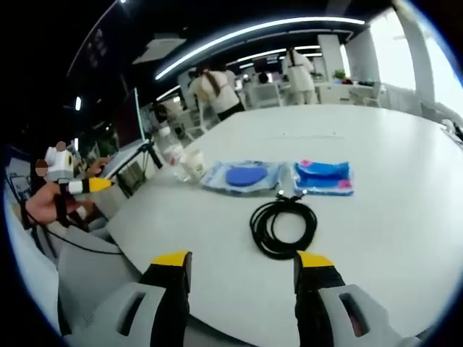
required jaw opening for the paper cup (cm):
5.7
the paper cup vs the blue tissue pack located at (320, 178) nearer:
blue tissue pack
